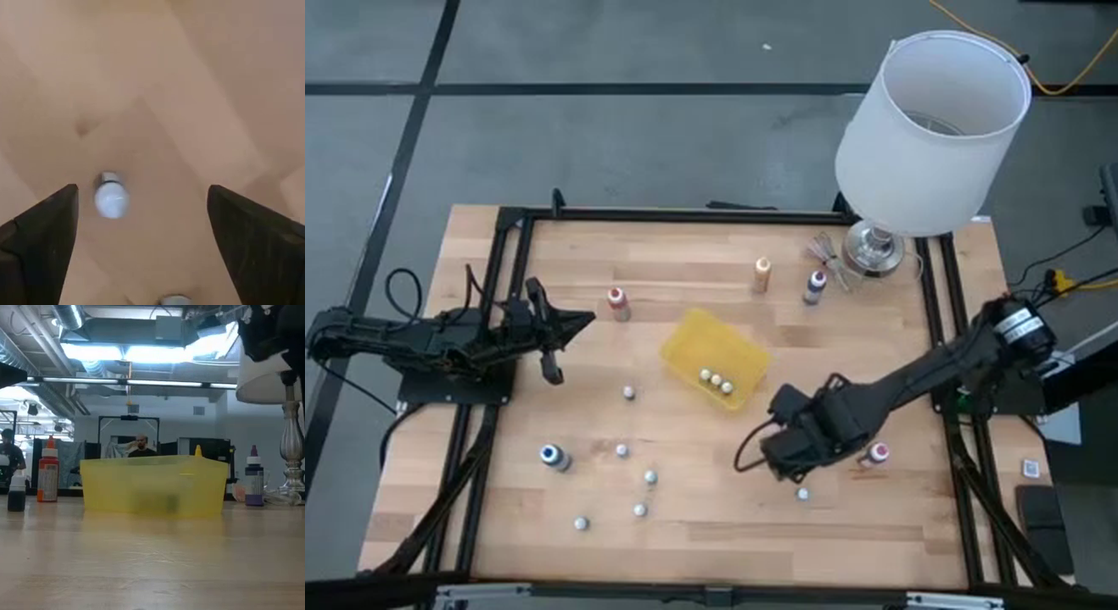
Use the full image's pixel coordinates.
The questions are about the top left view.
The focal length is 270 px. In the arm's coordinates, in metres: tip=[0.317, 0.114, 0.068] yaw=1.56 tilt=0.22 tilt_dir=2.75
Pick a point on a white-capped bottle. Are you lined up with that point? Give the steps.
White-capped bottle: at (112, 197)
Where the gripper would land: (131, 164)
Gap right in the picture ≈ -0.014 m
Gap up in the picture ≈ -0.009 m
Picture right, in the arm's axes = (cos(yaw), sin(yaw)) = (cos(1.56), sin(1.56)) = (0.011, 1.000)
Picture up, in the arm's axes = (-sin(yaw), cos(yaw)) = (-1.000, 0.011)
Move = gap right * picture right + gap up * picture up = -0.014 * (0.011, 1.000) + (-0.009) * (-1.000, 0.011) = (0.009, -0.014) m
Goal = tip + move = (0.317, 0.114) + (0.009, -0.014) = (0.326, 0.100) m
Length of the move = sqrt(0.009^2 + (-0.014)^2) = 0.017 m
Lined up (within 0.02 m)? 0.017 < 0.02, so yes
